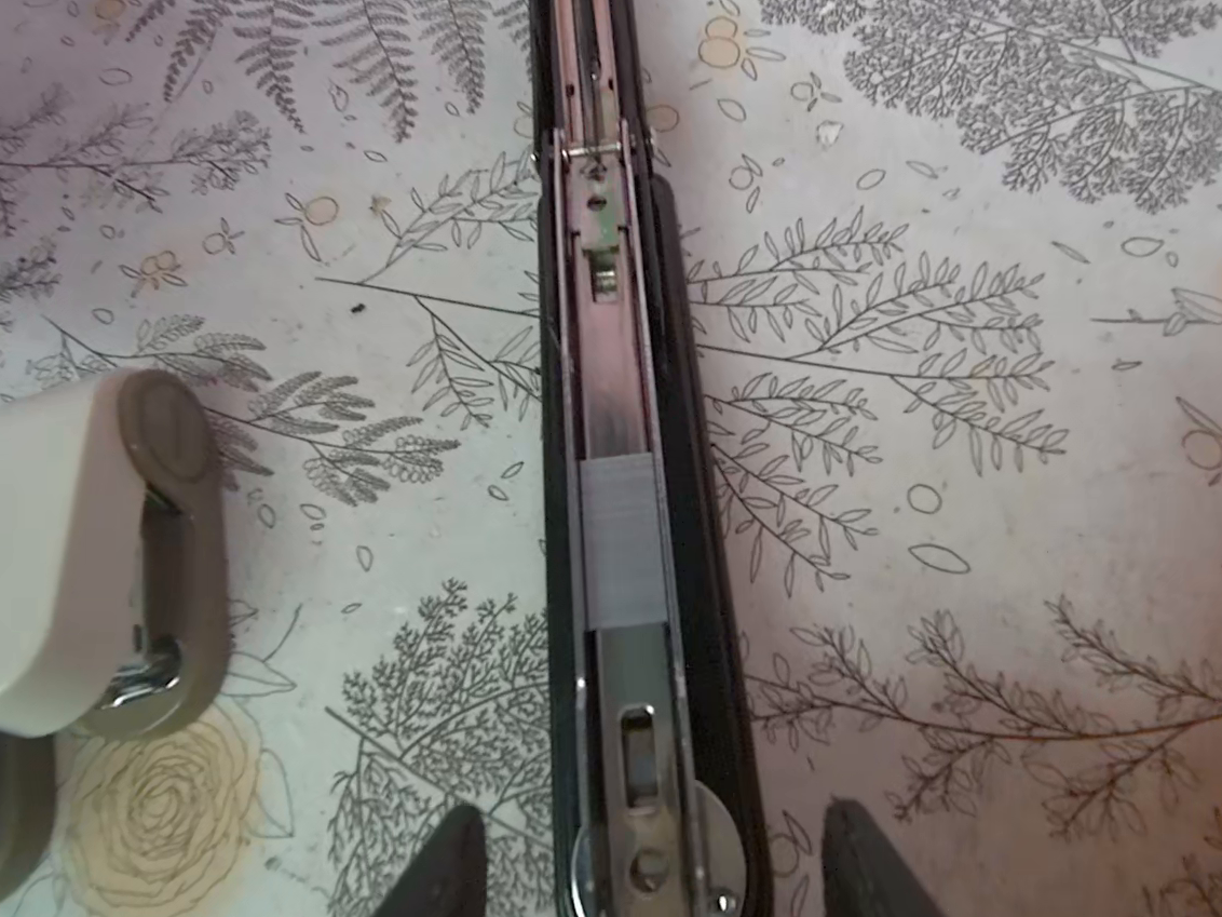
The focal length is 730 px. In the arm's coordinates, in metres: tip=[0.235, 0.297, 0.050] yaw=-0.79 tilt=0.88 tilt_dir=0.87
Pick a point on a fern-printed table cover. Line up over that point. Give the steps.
Fern-printed table cover: at (1176, 134)
Going straight down, the gripper lands at: (659, 836)
Offset right in the image ~ 0.120 m
Offset up in the image ~ 0.133 m
Image right, in the arm's axes = (cos(yaw), sin(yaw)) = (cos(-0.79), sin(-0.79)) = (0.704, -0.710)
Image up, in the arm's axes = (-sin(yaw), cos(yaw)) = (0.710, 0.704)
Move = offset right * image right + offset up * image up = 0.120 * (0.704, -0.710) + 0.133 * (0.710, 0.704) = (0.179, 0.008) m
Goal = tip + move = (0.235, 0.297) + (0.179, 0.008) = (0.414, 0.305) m
Distance to move = sqrt(0.179**2 + 0.008**2) = 0.179 m
Lined up to begin with (within 0.02 m)? 0.179 >= 0.02, so no
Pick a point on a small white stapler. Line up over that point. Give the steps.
Small white stapler: at (81, 589)
Going straight down, the gripper lands at: (659, 836)
Offset right in the image ~ -0.093 m
Offset up in the image ~ 0.035 m
Image right, in the arm's axes = (cos(yaw), sin(yaw)) = (cos(-0.79), sin(-0.79)) = (0.704, -0.710)
Image up, in the arm's axes = (-sin(yaw), cos(yaw)) = (0.710, 0.704)
Move = offset right * image right + offset up * image up = -0.093 * (0.704, -0.710) + 0.035 * (0.710, 0.704) = (-0.041, 0.091) m
Goal = tip + move = (0.235, 0.297) + (-0.041, 0.091) = (0.194, 0.388) m
Distance to move = sqrt((-0.041)**2 + 0.091**2) = 0.100 m
Lined up to begin with (within 0.02 m)? 0.100 >= 0.02, so no
